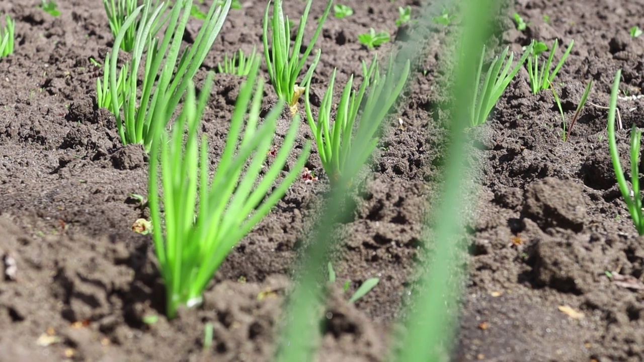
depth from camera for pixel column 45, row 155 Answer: Approx. 106.1 cm.
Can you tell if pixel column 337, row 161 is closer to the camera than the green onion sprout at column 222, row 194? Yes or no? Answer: No.
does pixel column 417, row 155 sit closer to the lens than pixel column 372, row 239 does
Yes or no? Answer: No.
